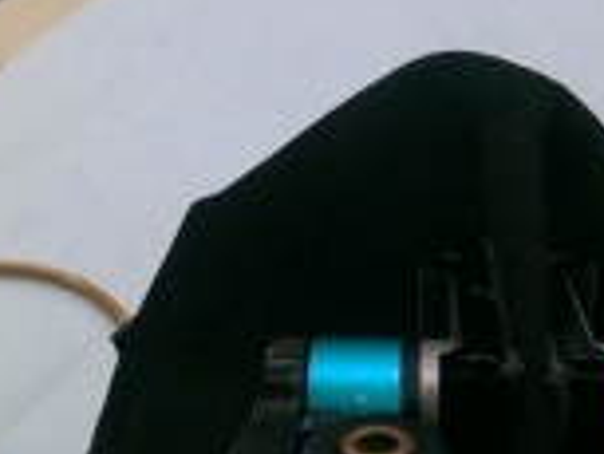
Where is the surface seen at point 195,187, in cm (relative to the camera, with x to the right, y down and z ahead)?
(-4.6, -1.7, 39.1)

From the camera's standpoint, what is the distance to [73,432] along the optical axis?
0.315 metres

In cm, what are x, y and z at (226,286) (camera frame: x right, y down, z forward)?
(-1.4, 1.1, 16.7)

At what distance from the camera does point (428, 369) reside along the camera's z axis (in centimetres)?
8.6

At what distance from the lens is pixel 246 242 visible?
16.6cm

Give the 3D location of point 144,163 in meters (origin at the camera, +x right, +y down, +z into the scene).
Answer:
(-0.070, -0.028, 0.404)

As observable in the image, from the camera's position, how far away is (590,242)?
0.127 metres

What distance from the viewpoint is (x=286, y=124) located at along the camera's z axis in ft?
1.354

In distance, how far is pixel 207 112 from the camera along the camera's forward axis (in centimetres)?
42.4

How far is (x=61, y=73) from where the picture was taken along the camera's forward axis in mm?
455

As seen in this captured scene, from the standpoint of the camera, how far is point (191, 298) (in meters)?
0.168

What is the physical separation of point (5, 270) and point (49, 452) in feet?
0.293

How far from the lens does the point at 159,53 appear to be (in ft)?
1.501
